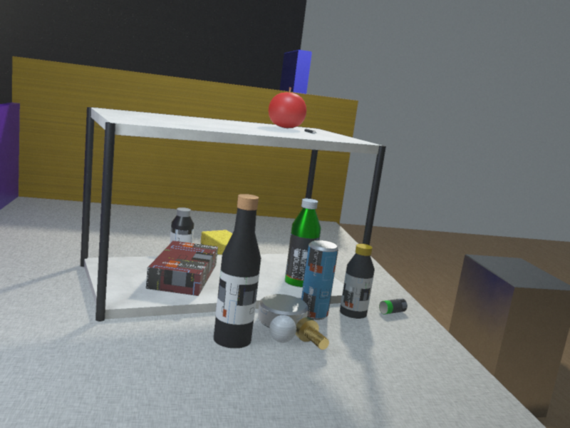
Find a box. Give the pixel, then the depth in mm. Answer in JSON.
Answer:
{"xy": [182, 268], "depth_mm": 974}

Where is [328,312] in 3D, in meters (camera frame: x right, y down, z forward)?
(0.081, 0.183, 1.012)

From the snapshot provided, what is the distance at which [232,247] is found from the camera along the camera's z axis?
80.5 cm

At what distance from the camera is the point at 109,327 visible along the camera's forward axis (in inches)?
33.37

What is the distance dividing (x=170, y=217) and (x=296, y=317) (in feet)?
2.402

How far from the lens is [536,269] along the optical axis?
265.5 centimetres

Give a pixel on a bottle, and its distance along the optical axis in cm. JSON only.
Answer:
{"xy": [358, 283], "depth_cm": 98.6}

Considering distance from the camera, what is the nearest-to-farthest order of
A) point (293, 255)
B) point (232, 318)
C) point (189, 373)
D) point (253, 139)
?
point (189, 373)
point (232, 318)
point (253, 139)
point (293, 255)

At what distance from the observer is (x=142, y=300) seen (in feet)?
3.014

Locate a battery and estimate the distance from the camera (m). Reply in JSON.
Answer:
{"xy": [392, 306], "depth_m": 1.032}

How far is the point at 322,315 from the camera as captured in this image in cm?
97.1

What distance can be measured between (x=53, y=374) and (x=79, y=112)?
991 mm

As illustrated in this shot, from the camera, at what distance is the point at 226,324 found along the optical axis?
82.3 centimetres

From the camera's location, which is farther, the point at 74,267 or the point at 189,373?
the point at 74,267

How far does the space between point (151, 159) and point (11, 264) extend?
2.001 feet

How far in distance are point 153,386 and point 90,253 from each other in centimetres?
53.6

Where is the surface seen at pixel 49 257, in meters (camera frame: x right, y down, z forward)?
(-0.477, 0.089, 1.106)

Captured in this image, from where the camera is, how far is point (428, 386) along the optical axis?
79.4cm

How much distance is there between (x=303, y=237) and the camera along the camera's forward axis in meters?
1.052

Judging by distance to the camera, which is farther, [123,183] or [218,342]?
[123,183]
